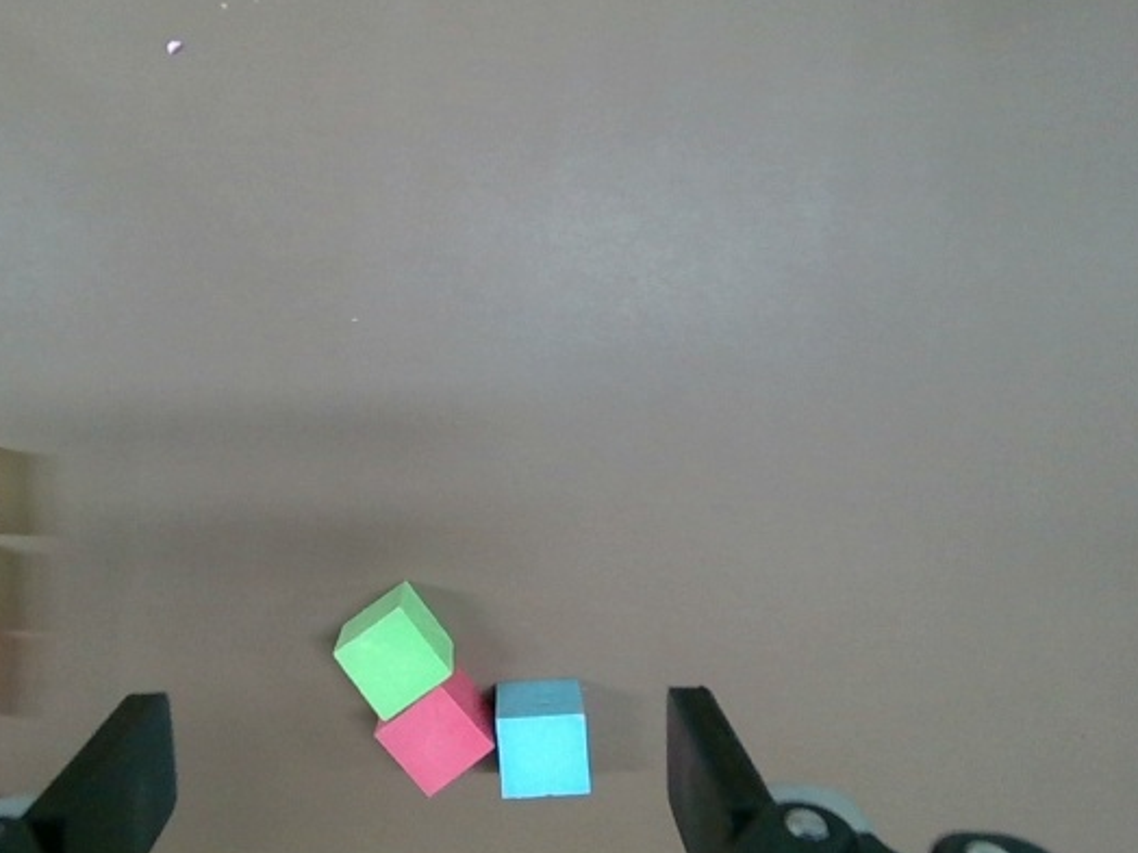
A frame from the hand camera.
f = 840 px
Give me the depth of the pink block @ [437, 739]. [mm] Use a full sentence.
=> The pink block @ [437, 739] has a depth from the camera of 577mm.
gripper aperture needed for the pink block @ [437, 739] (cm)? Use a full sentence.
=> The pink block @ [437, 739] measures 7cm across.
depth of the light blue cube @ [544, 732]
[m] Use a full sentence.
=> From the lens, the light blue cube @ [544, 732] is about 0.58m away.
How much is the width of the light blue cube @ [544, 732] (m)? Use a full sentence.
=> To fit around the light blue cube @ [544, 732], the fingers should spread 0.06m.
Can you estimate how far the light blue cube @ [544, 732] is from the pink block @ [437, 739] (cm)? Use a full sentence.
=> The pink block @ [437, 739] and the light blue cube @ [544, 732] sit about 7cm from each other.
